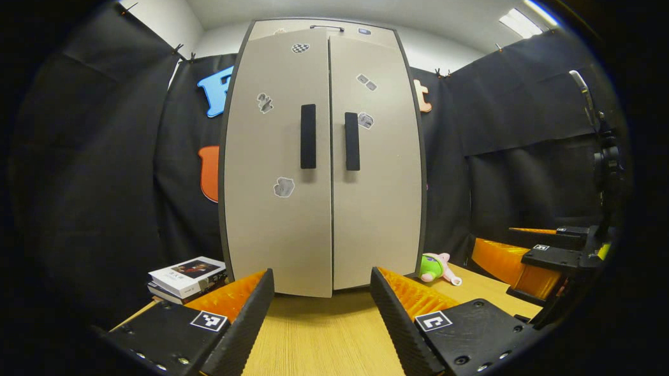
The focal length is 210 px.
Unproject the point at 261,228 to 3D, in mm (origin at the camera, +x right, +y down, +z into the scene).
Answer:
(-151, 97, 398)

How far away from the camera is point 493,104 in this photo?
0.78 meters

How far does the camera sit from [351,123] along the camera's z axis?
40.6cm

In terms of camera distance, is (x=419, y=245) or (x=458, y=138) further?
(x=458, y=138)

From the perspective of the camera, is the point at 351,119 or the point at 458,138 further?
the point at 458,138

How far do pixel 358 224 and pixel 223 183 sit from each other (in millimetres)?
315

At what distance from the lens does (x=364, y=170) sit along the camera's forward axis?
0.43 meters

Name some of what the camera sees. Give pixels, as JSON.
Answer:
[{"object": "wooden counter", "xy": [320, 352]}]

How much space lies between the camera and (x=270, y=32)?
0.44 m

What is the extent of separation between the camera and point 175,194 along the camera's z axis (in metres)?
0.72

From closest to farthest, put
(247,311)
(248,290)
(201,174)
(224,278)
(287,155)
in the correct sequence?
1. (247,311)
2. (248,290)
3. (287,155)
4. (224,278)
5. (201,174)

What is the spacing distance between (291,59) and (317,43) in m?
0.09

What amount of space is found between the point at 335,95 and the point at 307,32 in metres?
0.26

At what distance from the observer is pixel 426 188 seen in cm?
49.8

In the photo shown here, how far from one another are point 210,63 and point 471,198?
184.4 centimetres

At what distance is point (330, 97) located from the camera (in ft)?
1.33

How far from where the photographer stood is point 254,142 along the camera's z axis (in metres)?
0.40

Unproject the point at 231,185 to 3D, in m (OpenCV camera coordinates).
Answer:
(-0.224, -0.004, 0.403)
